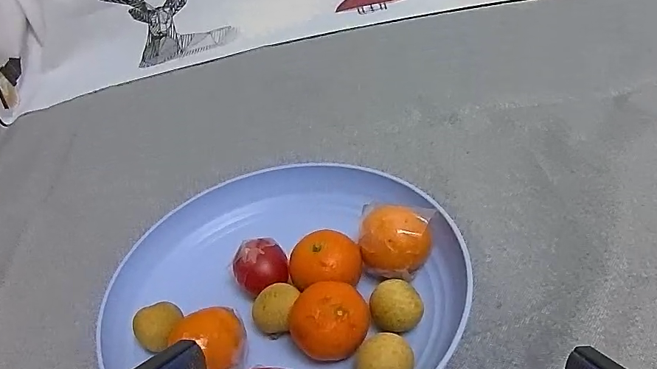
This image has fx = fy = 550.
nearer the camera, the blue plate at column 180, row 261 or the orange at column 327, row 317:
The orange
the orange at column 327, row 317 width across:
0.04 m
